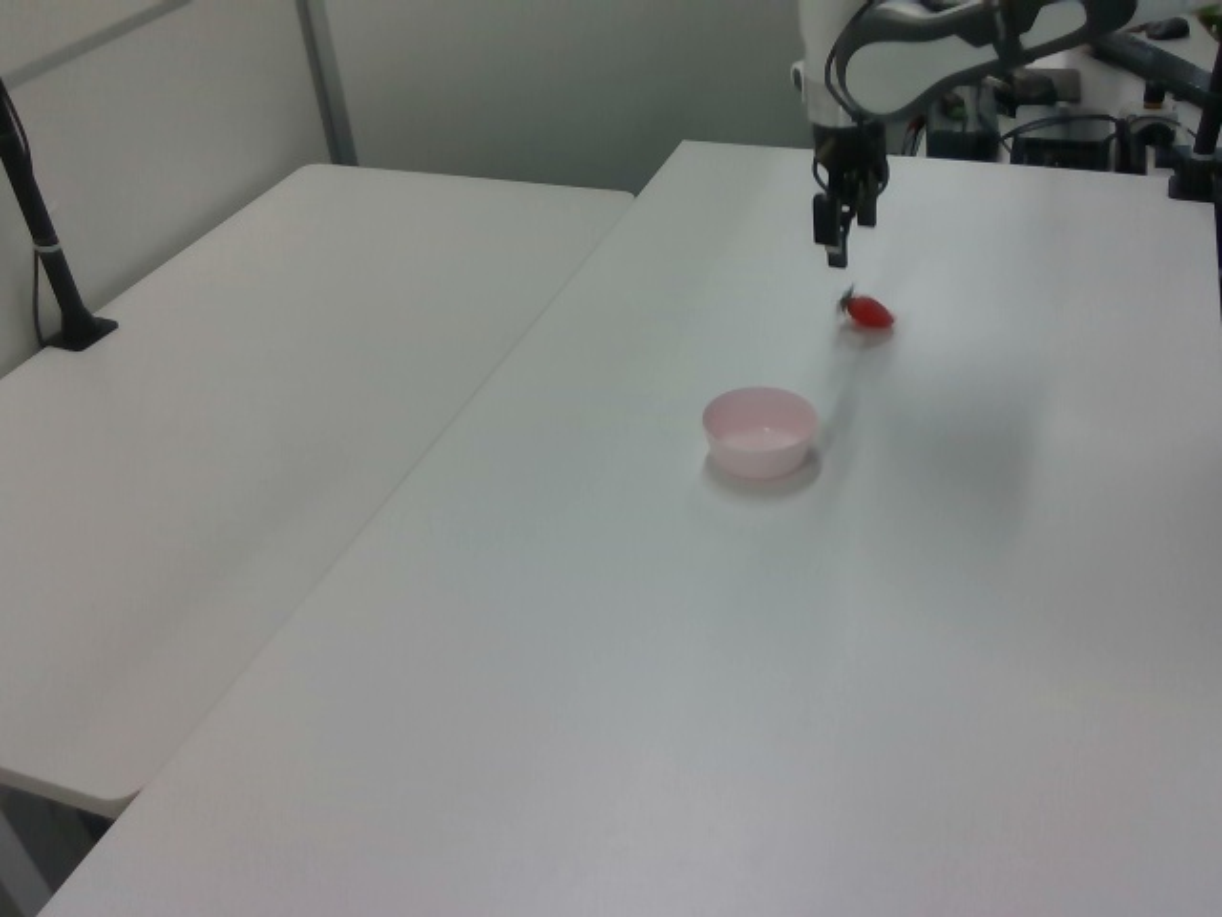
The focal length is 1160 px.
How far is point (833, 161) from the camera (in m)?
1.225
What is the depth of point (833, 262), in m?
1.296
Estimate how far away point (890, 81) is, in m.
1.024
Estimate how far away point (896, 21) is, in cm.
100.8
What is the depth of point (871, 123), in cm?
120.6
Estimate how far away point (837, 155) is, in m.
1.218
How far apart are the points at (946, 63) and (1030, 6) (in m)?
0.081
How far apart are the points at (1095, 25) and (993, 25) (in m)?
0.078
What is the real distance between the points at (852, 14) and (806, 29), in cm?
5.1
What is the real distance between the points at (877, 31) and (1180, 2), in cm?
23.9
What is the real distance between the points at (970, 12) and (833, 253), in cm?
35.1
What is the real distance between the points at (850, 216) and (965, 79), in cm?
26.6
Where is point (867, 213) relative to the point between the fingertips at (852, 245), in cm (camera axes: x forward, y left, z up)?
0.9, -2.0, 3.9
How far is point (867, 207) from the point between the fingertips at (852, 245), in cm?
4.8
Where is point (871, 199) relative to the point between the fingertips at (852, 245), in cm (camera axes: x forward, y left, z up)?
-0.5, -2.1, 5.1
